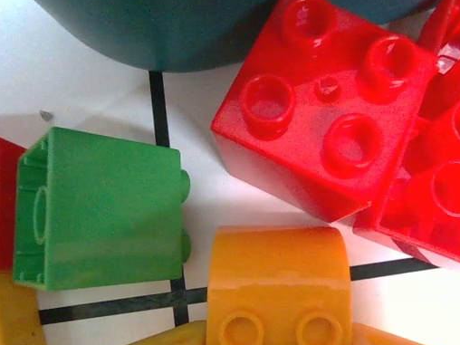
Q1. The flatter green brick at (99, 200): how wide (centimetres)? Round it. Reply in plain English.
A1. The estimated width of the flatter green brick at (99, 200) is 4cm.

Q2. How far would I have to move to get from the flatter green brick at (99, 200) to the red lego at (314, 119) in a straight line (centimetres)? Round it. Reply in plain English.
A2. The distance separating the flatter green brick at (99, 200) and the red lego at (314, 119) is roughly 5cm.

